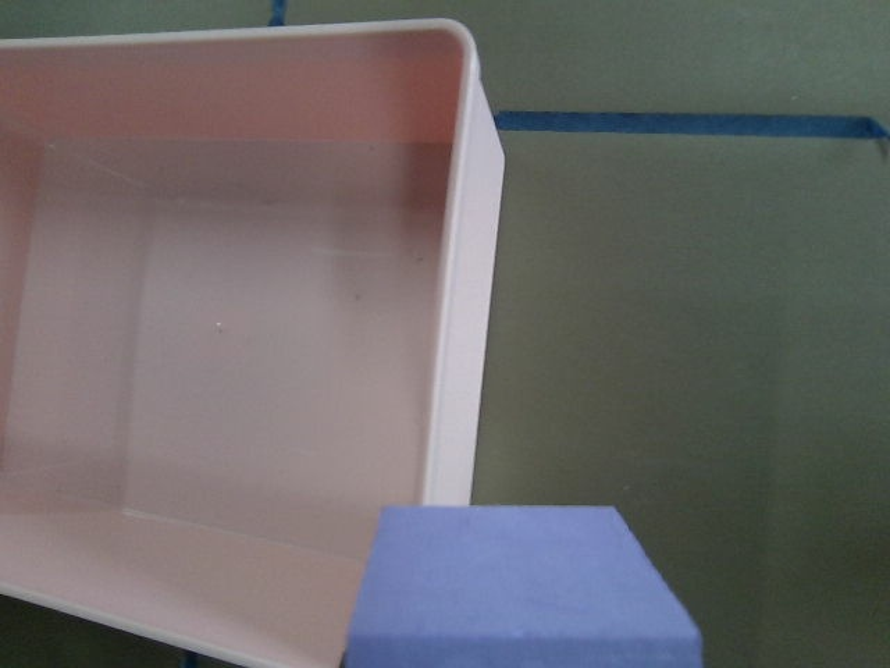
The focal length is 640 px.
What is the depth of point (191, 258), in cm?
37.5
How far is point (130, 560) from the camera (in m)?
0.313
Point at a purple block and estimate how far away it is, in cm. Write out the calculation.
Position in the image: (477, 585)
Endpoints: (362, 587), (666, 587)
Apparent size = 666 - 362 = 304 px
True size ≈ 4.4 cm
Depth = focal length · true size / apparent size = 640 · 4.4 / 304 = 9.3 cm
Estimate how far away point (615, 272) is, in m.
0.310
